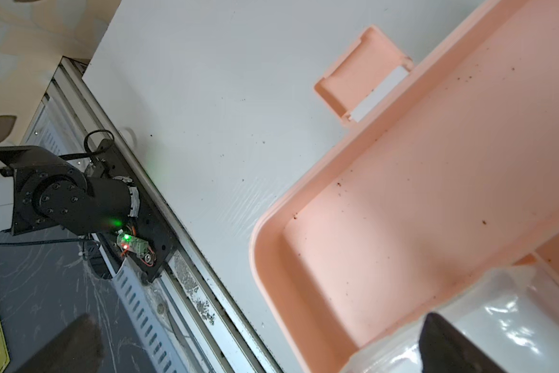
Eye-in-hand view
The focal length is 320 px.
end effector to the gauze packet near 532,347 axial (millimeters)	22
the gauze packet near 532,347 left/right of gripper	right
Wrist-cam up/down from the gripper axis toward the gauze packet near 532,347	down
